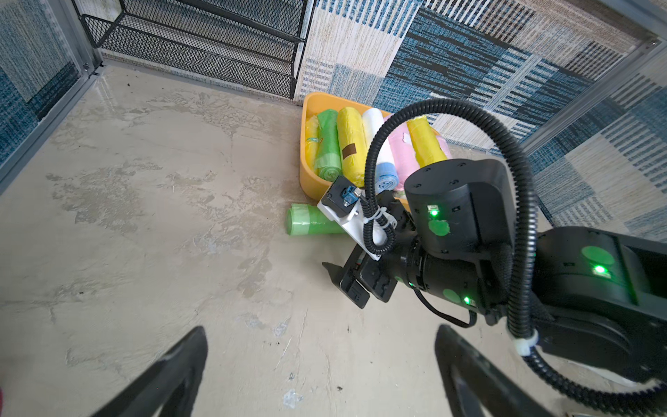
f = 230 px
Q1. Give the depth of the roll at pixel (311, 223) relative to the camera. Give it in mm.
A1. 368 mm

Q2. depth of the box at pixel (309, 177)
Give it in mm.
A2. 382 mm

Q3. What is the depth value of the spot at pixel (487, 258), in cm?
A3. 17 cm

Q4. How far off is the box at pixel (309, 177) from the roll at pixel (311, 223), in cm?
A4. 7 cm

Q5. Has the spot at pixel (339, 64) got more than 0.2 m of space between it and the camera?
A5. yep

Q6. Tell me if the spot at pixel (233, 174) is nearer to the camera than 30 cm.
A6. nope

